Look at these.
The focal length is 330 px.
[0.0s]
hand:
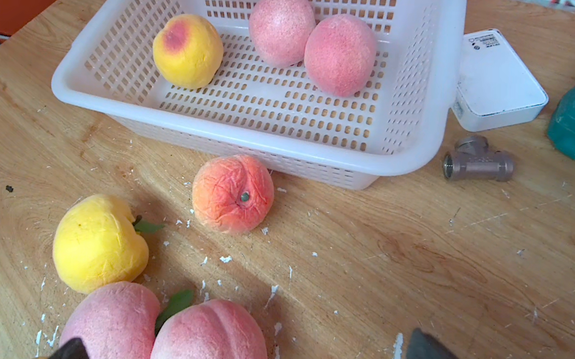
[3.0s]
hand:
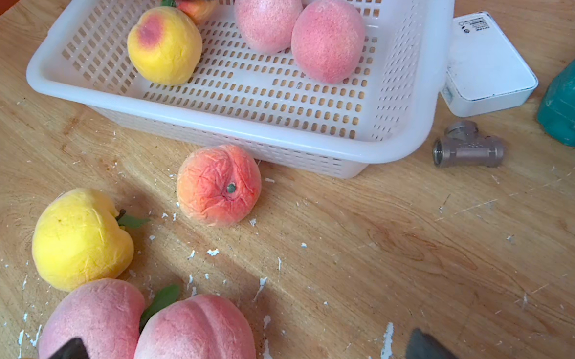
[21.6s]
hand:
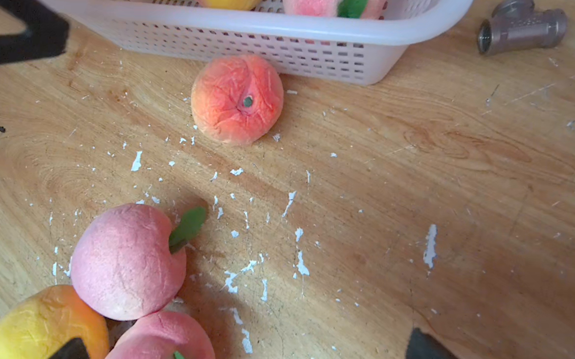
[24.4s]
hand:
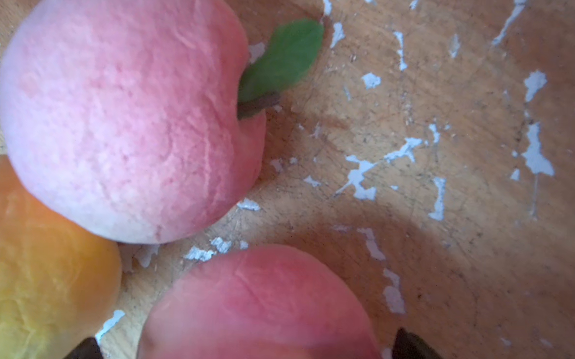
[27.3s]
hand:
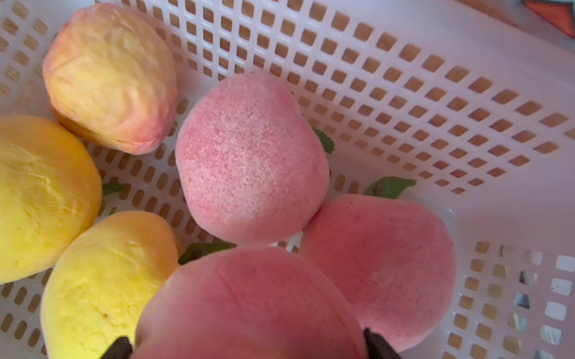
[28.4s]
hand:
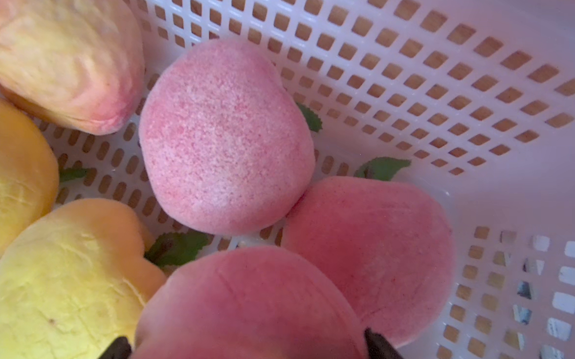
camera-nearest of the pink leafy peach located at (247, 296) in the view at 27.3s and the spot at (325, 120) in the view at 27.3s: the pink leafy peach located at (247, 296) in the view at 27.3s
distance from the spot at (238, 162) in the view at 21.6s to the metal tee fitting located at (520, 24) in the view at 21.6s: 23.2 centimetres
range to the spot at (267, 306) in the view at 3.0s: 27.4 centimetres
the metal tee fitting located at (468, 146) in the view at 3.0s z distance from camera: 30.0 centimetres
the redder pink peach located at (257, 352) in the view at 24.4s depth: 7.1 centimetres
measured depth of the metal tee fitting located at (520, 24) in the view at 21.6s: 25.8 centimetres
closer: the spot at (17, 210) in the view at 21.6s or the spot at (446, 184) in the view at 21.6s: the spot at (446, 184) in the view at 21.6s
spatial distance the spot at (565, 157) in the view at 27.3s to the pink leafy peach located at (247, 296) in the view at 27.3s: 15.7 centimetres
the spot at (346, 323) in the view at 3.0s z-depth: 26.5 centimetres
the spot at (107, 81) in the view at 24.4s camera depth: 6.3 centimetres
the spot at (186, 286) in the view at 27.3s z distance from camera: 7.9 centimetres
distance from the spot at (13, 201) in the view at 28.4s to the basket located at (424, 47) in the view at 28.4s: 17.5 centimetres
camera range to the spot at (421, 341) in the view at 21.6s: 10.0 centimetres
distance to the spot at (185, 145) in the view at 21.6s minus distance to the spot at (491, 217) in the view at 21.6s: 5.4 centimetres
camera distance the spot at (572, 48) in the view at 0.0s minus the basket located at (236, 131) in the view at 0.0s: 14.3 centimetres
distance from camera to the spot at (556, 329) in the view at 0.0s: 26.4 centimetres
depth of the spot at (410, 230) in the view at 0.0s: 30.6 centimetres
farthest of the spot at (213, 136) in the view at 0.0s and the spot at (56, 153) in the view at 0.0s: the spot at (56, 153) in the view at 0.0s
